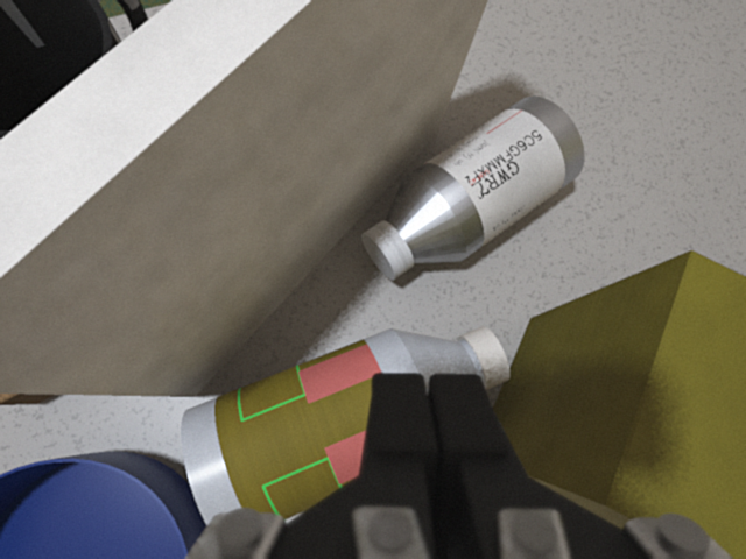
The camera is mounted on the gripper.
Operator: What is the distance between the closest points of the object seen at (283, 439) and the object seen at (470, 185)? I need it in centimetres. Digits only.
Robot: 2.8
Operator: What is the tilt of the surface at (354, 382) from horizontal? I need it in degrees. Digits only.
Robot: 24
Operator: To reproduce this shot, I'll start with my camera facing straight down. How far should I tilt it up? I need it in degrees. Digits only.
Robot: 15
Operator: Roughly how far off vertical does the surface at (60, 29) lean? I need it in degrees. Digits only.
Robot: 3
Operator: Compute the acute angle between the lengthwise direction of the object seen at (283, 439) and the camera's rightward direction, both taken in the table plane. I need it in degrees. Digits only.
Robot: 22
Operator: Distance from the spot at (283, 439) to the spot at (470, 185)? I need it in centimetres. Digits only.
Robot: 15.0
